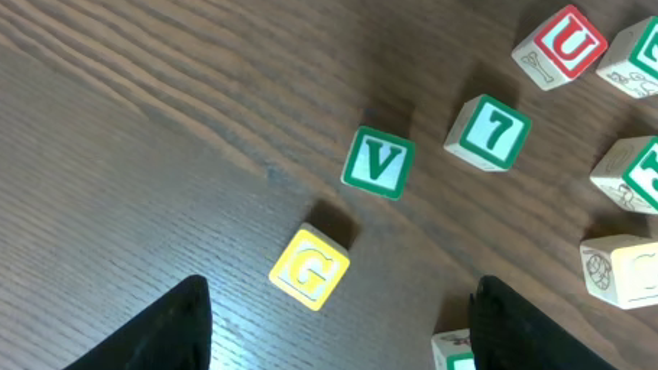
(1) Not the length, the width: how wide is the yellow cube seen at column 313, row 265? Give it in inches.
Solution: 1.2
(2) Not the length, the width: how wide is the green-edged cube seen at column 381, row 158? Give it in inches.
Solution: 1.2
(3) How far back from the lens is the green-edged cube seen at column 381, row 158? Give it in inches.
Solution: 9.2
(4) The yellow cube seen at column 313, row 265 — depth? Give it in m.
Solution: 0.229
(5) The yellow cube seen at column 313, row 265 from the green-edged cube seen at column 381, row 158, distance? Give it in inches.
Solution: 2.4
